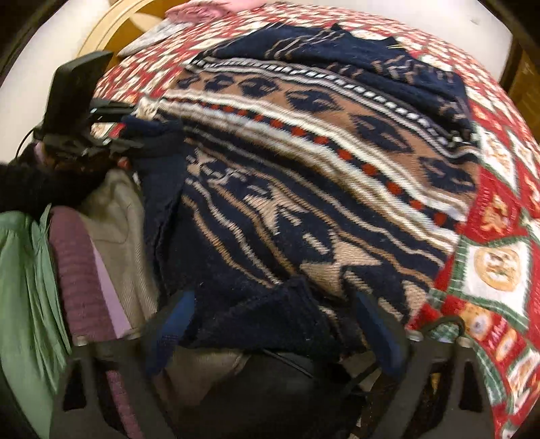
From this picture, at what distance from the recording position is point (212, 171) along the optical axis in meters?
0.221

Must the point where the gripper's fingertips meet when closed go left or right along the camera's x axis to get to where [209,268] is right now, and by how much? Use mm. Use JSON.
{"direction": "left", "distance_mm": 45}

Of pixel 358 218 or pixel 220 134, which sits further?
pixel 220 134

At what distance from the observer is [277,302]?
121 mm

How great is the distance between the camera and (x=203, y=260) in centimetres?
14.3

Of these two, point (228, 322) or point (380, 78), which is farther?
point (380, 78)

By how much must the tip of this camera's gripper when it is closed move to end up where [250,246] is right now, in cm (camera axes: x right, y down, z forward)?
(-1.6, -2.7, 1.9)

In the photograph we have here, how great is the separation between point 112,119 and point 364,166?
0.299m

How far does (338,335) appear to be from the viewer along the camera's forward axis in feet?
0.402

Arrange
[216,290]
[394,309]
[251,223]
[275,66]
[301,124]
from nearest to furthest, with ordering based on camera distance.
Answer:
[394,309] < [216,290] < [251,223] < [301,124] < [275,66]

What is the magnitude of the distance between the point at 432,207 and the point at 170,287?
214 millimetres

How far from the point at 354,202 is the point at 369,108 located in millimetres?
106

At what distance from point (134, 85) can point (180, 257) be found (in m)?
0.554

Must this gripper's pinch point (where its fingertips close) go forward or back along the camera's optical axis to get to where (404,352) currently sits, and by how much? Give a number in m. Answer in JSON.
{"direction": "back", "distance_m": 0.072}

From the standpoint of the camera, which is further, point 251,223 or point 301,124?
point 301,124

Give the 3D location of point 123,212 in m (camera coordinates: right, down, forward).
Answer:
(-0.161, -0.022, 0.183)

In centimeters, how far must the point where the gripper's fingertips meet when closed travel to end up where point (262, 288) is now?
1.0

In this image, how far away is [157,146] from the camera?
0.683ft

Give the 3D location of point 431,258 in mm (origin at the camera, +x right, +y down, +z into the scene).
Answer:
(114, 18, 117)

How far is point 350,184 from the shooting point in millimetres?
162

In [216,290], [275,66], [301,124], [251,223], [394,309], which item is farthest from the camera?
[275,66]

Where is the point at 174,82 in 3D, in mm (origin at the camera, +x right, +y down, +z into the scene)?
(-172, -263, 264)

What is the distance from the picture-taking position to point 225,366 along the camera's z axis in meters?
0.121

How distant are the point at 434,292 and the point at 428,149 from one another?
0.131 meters

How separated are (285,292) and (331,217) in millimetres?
75

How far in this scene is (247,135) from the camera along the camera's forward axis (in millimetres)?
204

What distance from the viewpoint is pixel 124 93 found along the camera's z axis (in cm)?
30.0
